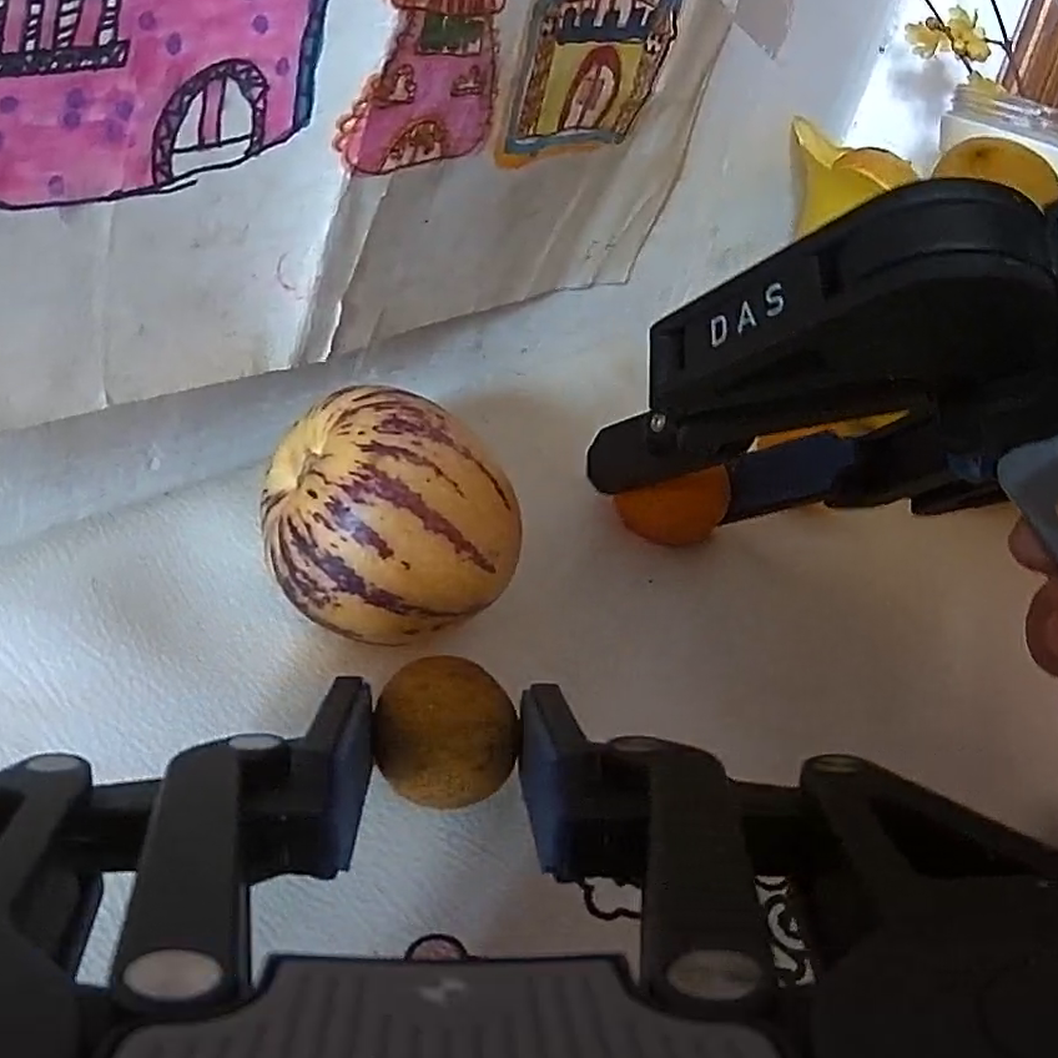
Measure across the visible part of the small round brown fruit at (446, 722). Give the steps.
Real span ~ 2.6 cm
Edges: (446, 655), (446, 810)
Apparent span = 810 - 655 = 155 px
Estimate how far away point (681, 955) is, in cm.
6.2
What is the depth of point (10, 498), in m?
0.170
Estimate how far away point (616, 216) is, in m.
0.307
